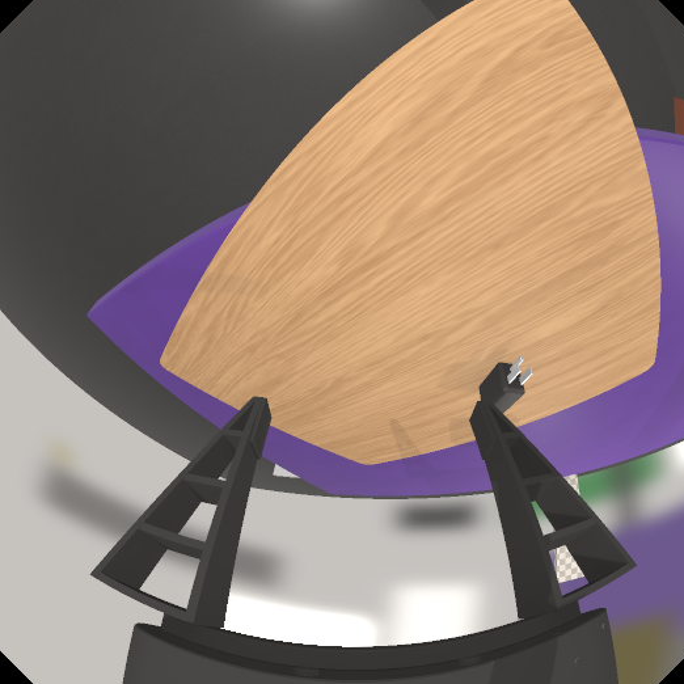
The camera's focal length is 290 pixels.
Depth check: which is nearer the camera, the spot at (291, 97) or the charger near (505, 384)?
the charger near (505, 384)

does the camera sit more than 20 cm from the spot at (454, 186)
no

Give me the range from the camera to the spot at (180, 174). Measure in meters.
approx. 0.756 m

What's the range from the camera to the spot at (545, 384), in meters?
approx. 0.237 m

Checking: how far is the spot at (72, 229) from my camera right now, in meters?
approx. 0.923 m

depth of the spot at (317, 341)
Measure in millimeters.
approx. 232 mm

